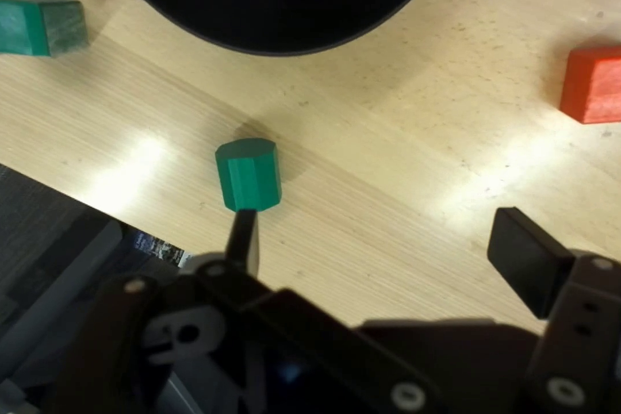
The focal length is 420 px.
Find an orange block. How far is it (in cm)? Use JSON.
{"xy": [616, 72], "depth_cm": 22.7}
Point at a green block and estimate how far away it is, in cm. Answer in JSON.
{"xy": [245, 156], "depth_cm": 25.5}
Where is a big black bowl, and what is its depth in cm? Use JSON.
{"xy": [273, 27], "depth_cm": 21.4}
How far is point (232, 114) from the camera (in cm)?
27.8
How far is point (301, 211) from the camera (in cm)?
30.9
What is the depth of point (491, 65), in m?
0.254
